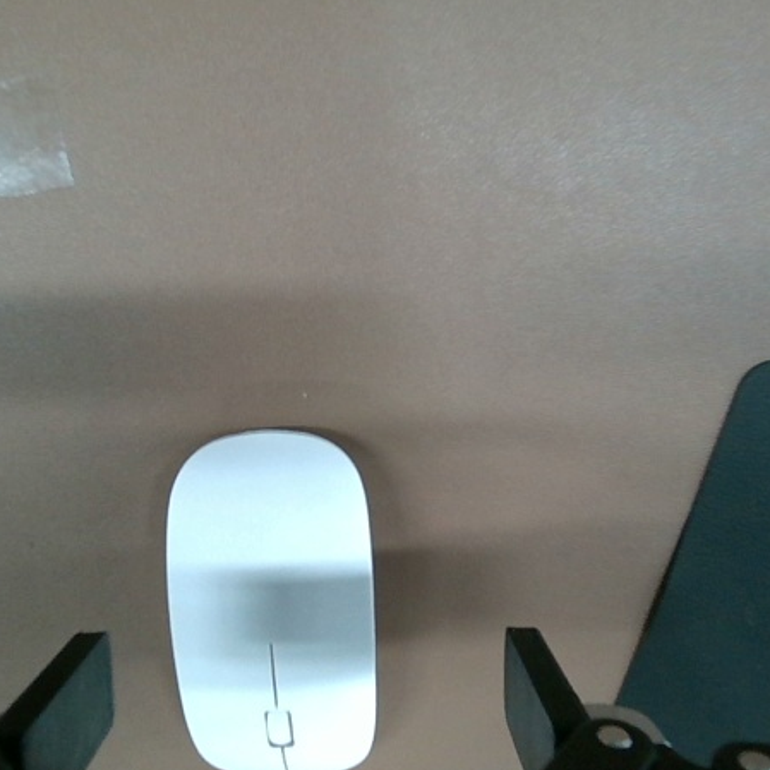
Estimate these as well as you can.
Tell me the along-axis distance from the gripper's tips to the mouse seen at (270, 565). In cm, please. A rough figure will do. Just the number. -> 2
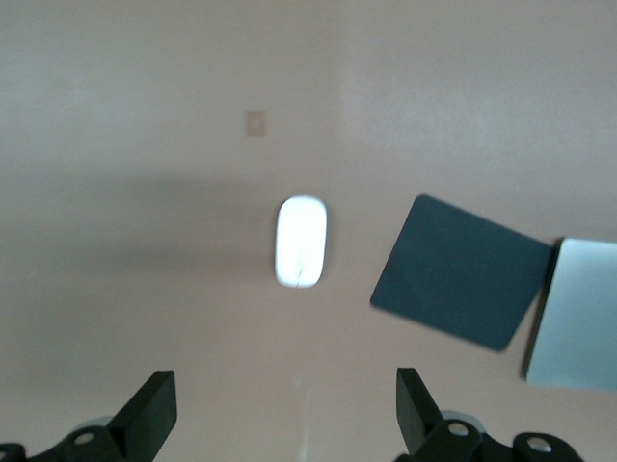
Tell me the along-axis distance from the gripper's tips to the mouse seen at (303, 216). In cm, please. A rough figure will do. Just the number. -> 30
